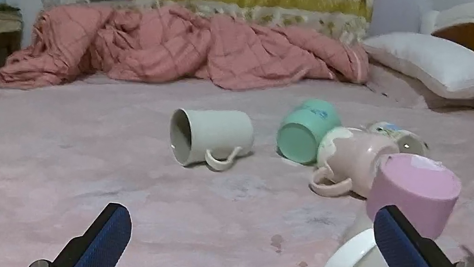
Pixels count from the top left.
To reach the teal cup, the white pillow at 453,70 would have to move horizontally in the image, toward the left.
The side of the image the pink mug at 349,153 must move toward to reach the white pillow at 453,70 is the right.
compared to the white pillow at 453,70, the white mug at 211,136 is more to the left in this shot.
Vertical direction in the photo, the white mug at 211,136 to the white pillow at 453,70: up.
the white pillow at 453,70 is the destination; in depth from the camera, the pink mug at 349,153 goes farther
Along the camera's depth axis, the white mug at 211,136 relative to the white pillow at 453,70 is closer.
